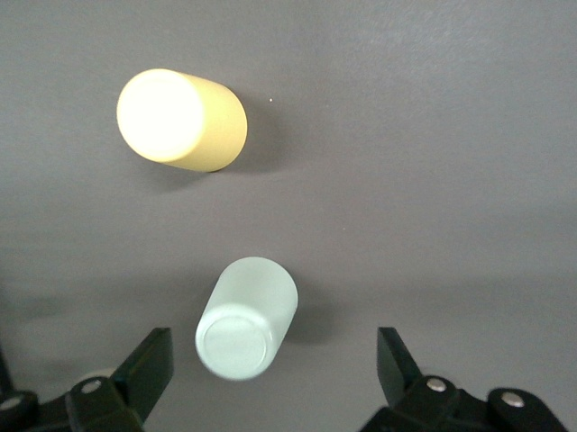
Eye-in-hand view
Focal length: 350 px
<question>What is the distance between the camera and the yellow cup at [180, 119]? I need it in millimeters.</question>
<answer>212 mm</answer>
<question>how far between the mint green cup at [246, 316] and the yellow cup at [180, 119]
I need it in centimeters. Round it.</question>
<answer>13 cm</answer>
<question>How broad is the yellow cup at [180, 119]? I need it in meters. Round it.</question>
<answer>0.06 m</answer>
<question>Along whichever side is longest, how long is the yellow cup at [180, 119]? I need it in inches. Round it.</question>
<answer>4 in</answer>
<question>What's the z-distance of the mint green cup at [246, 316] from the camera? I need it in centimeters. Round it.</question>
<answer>22 cm</answer>
